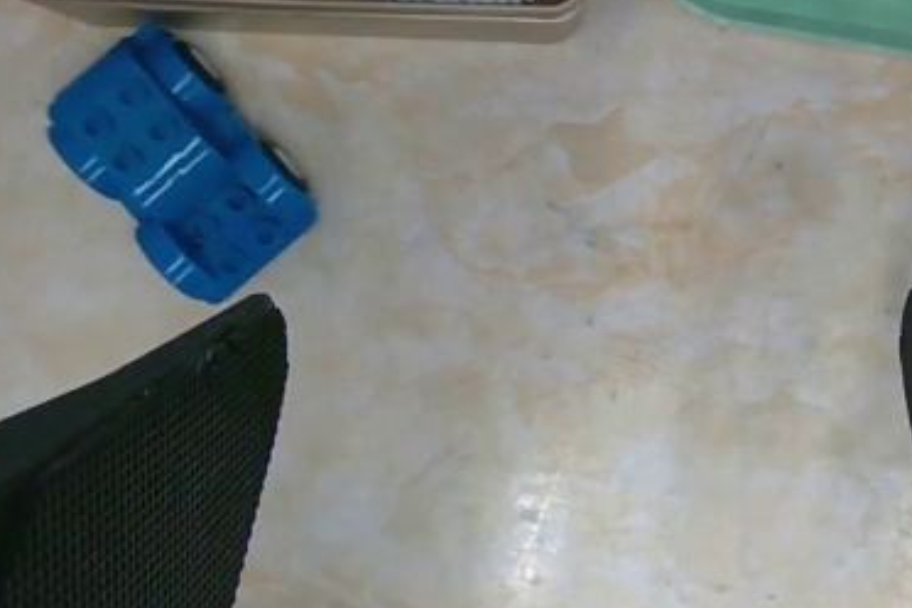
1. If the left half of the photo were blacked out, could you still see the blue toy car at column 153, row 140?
No
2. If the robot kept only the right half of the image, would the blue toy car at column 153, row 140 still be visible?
No
